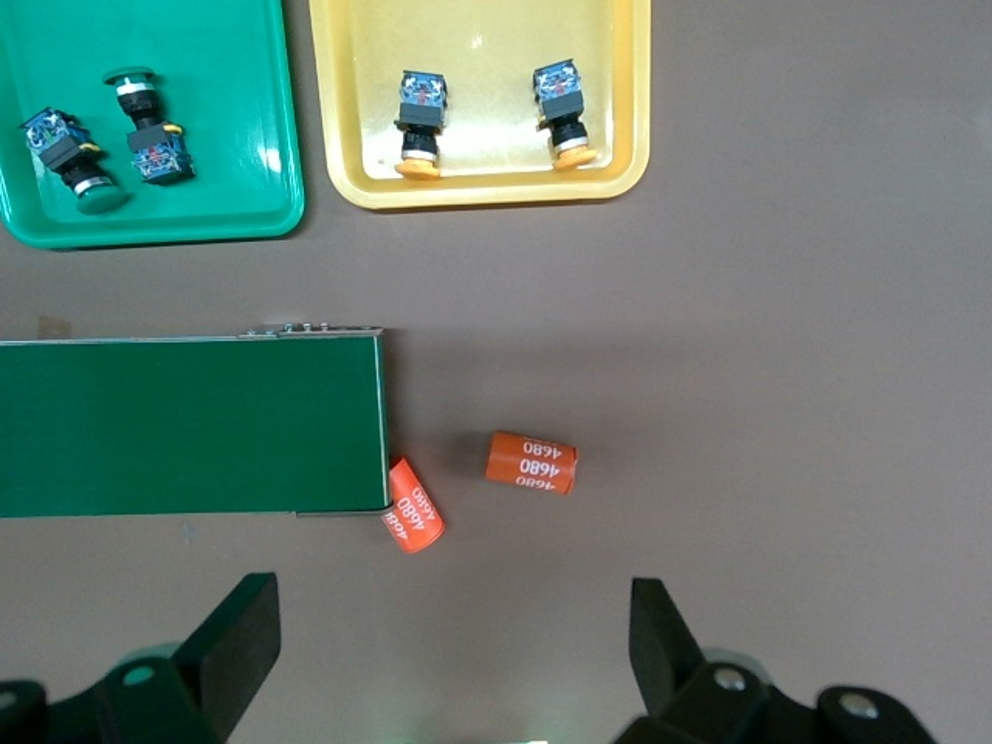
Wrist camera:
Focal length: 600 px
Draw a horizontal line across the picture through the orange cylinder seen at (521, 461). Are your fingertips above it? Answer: no
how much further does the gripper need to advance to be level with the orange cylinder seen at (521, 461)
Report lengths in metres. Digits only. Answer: 0.369
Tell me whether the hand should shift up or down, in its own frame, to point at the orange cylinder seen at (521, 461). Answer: down
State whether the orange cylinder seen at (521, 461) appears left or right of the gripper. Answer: right
